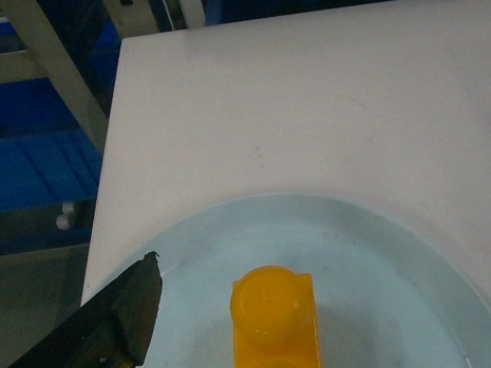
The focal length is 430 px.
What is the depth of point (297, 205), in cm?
21.5
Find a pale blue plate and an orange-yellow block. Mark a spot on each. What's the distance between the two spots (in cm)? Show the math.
Pale blue plate: at (413, 341), depth ≈ 18.3 cm
Orange-yellow block: at (277, 350), depth ≈ 13.8 cm
Offset in the image plane ≈ 5.8 cm
Depth offset = 18.3 − 13.8 = 4.5 cm
Distance = √(offset in the image plane² + depth offset²) = √(5.8² + 4.5²) = 7.3 cm
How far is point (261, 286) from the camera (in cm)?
14.0
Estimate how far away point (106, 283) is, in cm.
19.6
